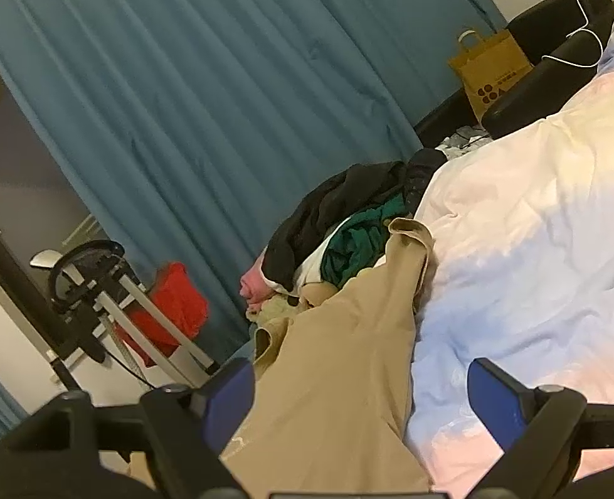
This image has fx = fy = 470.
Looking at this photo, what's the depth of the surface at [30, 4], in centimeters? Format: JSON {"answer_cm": 145.7}
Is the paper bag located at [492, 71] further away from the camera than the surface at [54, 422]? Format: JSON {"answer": true}
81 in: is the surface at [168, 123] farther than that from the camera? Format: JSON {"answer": false}
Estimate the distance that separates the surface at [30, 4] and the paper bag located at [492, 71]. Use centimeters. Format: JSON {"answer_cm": 181.2}
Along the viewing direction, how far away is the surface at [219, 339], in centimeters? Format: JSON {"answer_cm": 162.3}
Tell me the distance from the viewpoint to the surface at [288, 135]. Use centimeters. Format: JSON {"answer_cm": 163.7}
